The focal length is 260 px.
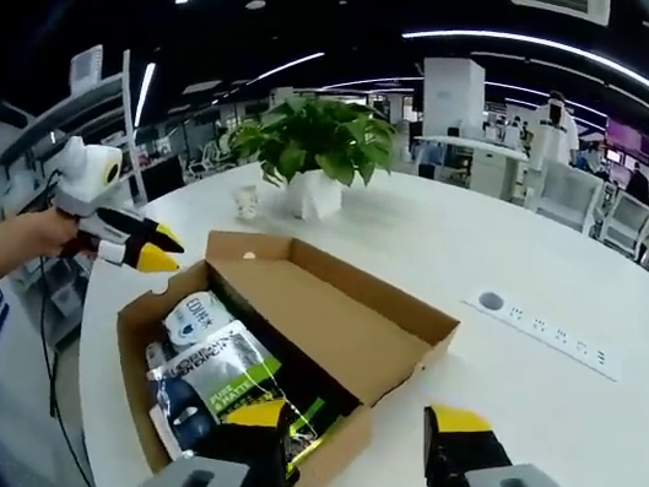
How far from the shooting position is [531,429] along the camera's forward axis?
0.146 metres

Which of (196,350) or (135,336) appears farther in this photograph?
(135,336)

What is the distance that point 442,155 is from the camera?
12.214 ft

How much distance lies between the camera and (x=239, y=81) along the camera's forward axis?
535.4cm

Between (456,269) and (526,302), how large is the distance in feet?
0.455

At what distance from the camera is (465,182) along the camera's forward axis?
11.233 feet

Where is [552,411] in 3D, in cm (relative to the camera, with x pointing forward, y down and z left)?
(15.3, 17.4, -24.8)

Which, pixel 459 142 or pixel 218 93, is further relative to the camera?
pixel 218 93

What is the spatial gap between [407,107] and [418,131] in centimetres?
89.9

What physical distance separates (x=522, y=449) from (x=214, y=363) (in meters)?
0.312

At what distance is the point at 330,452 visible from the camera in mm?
123

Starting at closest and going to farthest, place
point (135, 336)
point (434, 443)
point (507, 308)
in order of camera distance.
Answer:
point (434, 443) → point (135, 336) → point (507, 308)

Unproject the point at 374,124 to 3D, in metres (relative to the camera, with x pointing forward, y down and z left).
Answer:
(0.531, -0.271, -0.104)

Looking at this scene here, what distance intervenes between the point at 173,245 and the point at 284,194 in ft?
1.986

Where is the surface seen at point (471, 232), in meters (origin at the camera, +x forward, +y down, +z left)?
(0.531, -0.036, -0.336)

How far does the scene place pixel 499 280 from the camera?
37.0 centimetres

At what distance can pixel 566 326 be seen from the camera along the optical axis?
0.250 m

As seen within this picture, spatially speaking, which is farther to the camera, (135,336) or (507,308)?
(507,308)

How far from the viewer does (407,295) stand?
0.289m

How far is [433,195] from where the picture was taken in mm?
773

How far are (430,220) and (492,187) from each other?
8.462 ft

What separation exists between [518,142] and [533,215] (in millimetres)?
4569

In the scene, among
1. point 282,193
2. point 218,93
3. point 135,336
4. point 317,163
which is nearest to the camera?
point 135,336
